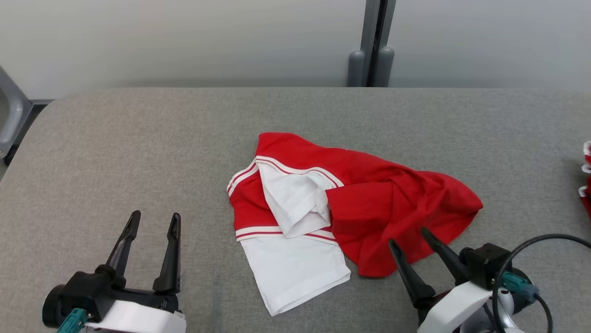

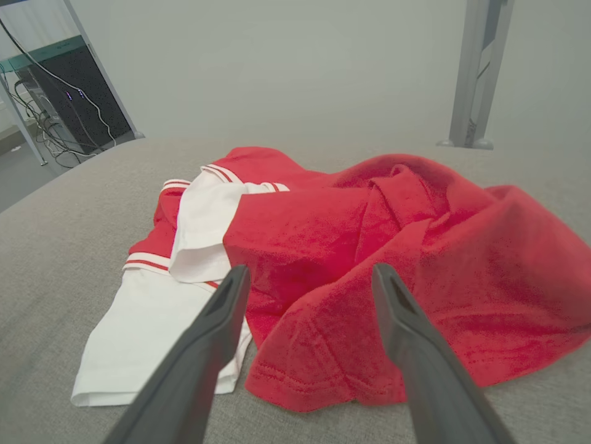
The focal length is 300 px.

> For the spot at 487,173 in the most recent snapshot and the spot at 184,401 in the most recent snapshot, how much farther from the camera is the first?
253 millimetres.
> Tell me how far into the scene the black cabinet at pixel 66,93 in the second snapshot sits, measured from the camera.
1694 millimetres.
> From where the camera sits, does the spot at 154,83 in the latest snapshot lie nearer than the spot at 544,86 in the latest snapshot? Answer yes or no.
No.
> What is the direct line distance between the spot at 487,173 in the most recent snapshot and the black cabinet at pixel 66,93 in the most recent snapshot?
2088 millimetres.
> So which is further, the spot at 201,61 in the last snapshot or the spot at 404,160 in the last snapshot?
The spot at 201,61 in the last snapshot.
